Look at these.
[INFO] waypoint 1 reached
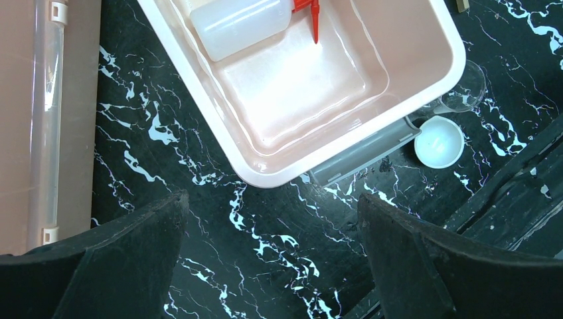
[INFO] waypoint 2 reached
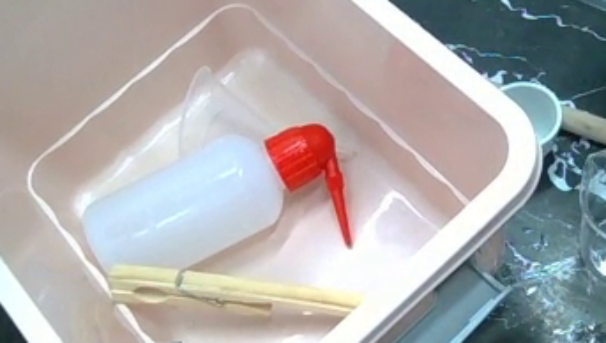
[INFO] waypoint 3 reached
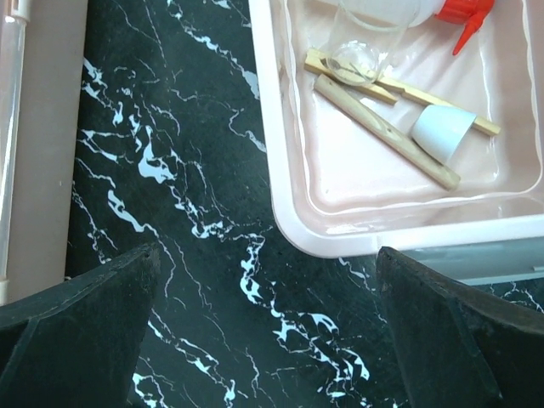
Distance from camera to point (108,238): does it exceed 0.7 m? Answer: no
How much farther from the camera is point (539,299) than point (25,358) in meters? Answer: The range offset of point (539,299) beyond point (25,358) is 0.249 m.
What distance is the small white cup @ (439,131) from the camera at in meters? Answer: The z-distance from the camera to the small white cup @ (439,131) is 0.292 m.
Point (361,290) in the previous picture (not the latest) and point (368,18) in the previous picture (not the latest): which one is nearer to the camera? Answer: Of point (361,290) in the previous picture (not the latest) and point (368,18) in the previous picture (not the latest), the lower depth value goes to point (368,18) in the previous picture (not the latest).
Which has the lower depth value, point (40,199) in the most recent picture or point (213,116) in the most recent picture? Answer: Depth-wise, of point (40,199) in the most recent picture and point (213,116) in the most recent picture, the nearer is point (40,199) in the most recent picture.
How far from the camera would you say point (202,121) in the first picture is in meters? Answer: The distance from the camera to point (202,121) in the first picture is 0.369 m.
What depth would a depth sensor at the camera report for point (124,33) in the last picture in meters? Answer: Point (124,33) in the last picture lies at roughly 0.358 m from the camera.
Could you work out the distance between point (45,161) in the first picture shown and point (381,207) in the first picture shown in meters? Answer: A string stretched from point (45,161) in the first picture shown to point (381,207) in the first picture shown would measure 0.284 m.
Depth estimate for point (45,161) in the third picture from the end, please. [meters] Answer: The distance from the camera to point (45,161) in the third picture from the end is 0.253 m.
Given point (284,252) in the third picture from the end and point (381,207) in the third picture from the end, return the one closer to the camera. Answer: In the comparison between point (284,252) in the third picture from the end and point (381,207) in the third picture from the end, the closer to the camera is point (381,207) in the third picture from the end.
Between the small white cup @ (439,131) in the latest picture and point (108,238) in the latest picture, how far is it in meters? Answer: Point (108,238) in the latest picture and the small white cup @ (439,131) in the latest picture sit about 0.318 m from each other.
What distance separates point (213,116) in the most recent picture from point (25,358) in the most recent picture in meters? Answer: In the real scene, point (213,116) in the most recent picture and point (25,358) in the most recent picture are separated by 0.302 m, point to point.
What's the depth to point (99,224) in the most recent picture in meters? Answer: The distance between the lens and point (99,224) in the most recent picture is 0.364 m.
